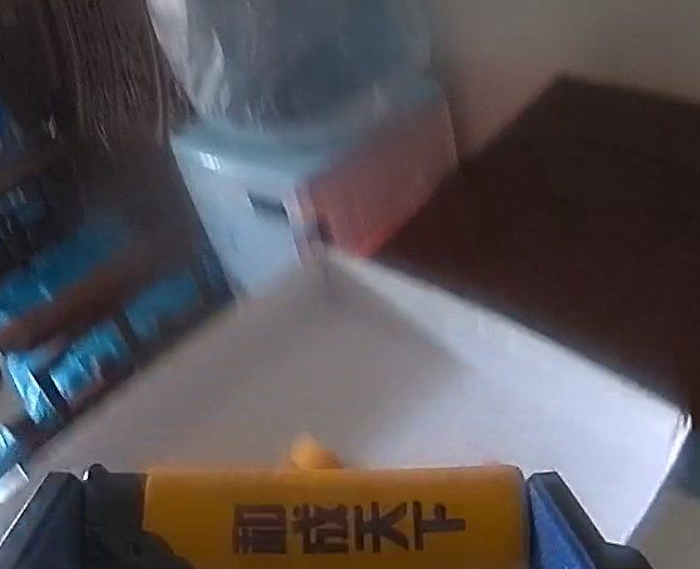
Which has more distance from the camera: the surface at (33, 40) or the surface at (386, 158)?
The surface at (33, 40).
Compare the depth of the surface at (248, 229) and the surface at (134, 52); which is closer to the camera?
The surface at (248, 229).
Guess how far the surface at (501, 435) is from the lens. Give it in cm.
33.0 cm.
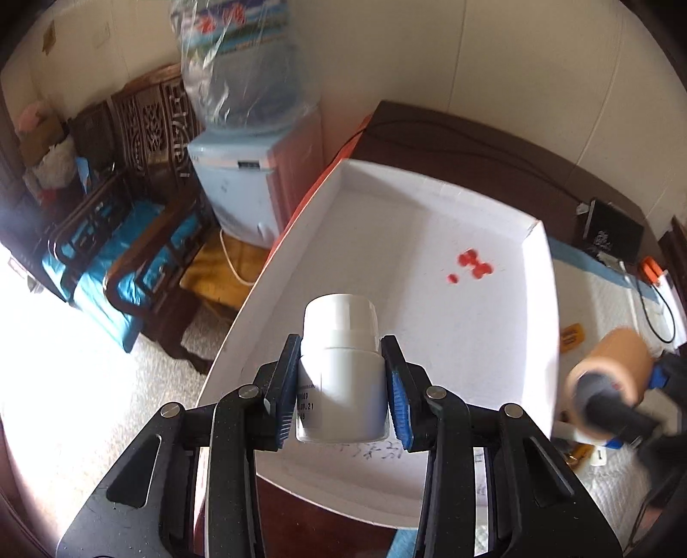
Which has more distance from the camera: the surface at (416, 416) or the surface at (398, 217)?
The surface at (398, 217).
Compare the depth of the surface at (190, 80) and the surface at (207, 433); which is closer to the camera?
The surface at (207, 433).
Guess how far the surface at (270, 333) is from the lens. Give it in cm.
20.8 cm.
